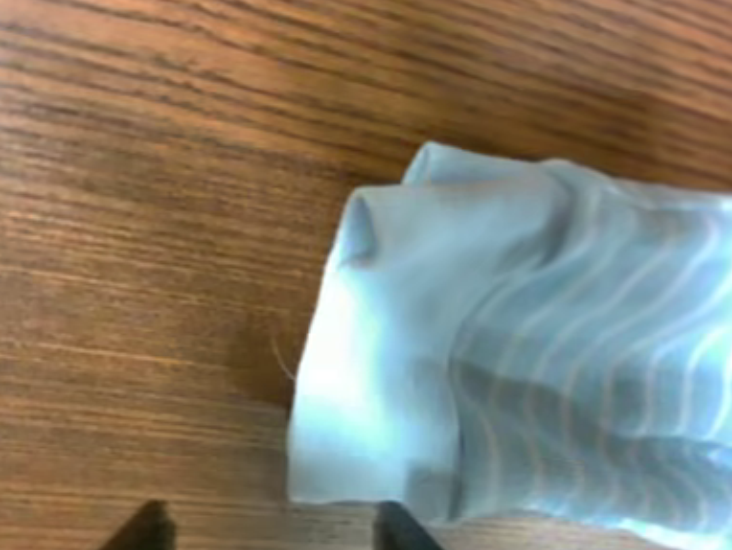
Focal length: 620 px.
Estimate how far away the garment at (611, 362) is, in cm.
12.7
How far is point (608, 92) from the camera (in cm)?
12.0
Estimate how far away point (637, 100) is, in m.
0.121
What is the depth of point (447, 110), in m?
0.116
